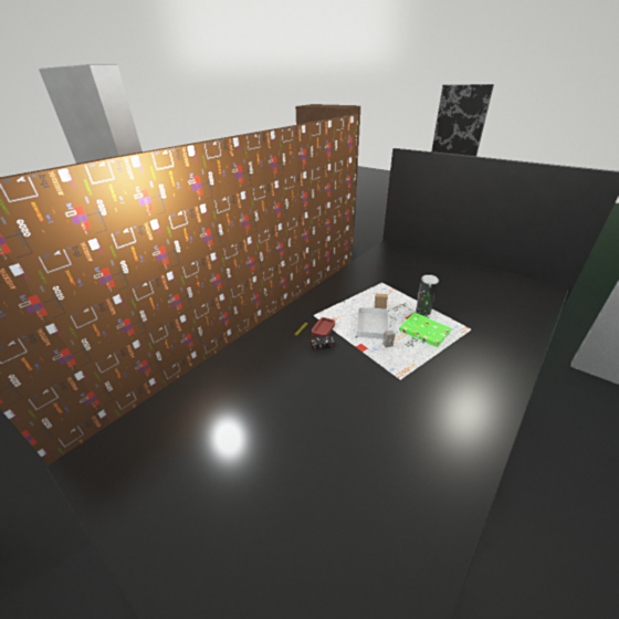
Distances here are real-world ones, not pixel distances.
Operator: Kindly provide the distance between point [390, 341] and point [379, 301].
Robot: 19.3 centimeters
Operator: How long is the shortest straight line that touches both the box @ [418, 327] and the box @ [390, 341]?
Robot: 6.8 centimeters
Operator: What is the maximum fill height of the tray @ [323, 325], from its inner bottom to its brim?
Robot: 0.8 centimeters
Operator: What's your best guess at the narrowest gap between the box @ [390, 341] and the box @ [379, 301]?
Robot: 16.8 centimeters
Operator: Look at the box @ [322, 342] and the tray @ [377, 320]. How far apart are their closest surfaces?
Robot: 8.1 centimeters
